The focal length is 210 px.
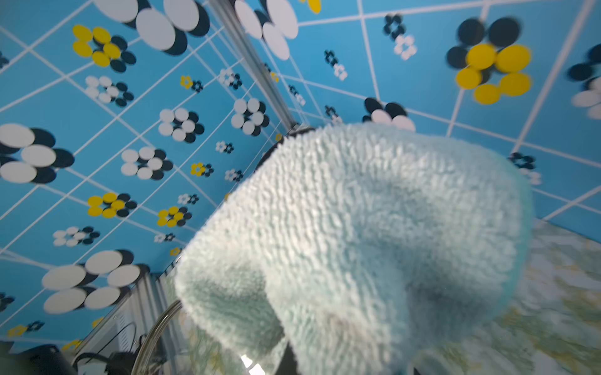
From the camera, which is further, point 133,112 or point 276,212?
point 133,112

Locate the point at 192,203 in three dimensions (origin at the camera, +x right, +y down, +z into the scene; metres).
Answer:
(-0.429, 0.067, 0.752)

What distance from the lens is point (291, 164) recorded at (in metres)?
0.055

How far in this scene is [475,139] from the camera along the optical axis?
1.193 ft

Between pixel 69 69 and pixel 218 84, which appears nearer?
pixel 69 69

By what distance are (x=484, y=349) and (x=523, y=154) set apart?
0.299 m

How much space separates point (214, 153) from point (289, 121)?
303 mm

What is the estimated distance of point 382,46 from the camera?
355 millimetres

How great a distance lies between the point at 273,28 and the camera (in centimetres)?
50.3

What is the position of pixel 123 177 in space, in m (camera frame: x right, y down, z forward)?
(-0.531, -0.018, 0.588)

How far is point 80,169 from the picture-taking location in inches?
20.71

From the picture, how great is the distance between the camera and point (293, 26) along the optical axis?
45.6 cm

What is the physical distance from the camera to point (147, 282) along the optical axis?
2.211 feet

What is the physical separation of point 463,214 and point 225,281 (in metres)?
0.072

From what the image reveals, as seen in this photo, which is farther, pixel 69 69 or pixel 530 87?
pixel 69 69

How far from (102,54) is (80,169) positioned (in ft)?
0.876

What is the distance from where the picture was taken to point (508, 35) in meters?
0.242

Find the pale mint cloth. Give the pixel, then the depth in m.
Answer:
[373, 226], 0.052 m
